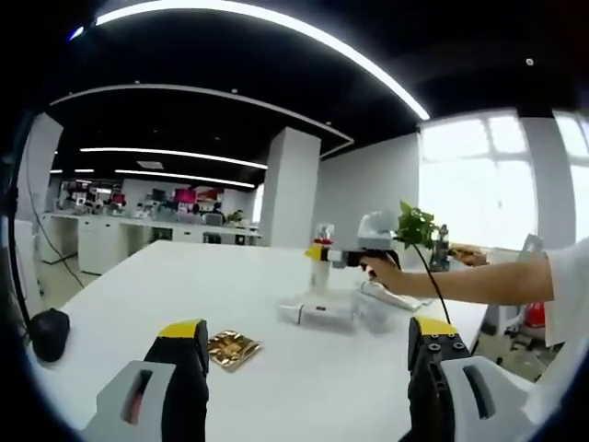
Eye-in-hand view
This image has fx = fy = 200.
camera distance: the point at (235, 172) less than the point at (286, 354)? no
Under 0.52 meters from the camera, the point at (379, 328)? yes
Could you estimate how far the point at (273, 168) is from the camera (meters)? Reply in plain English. In this image, the depth of the point at (273, 168) is roughly 3.20 meters.
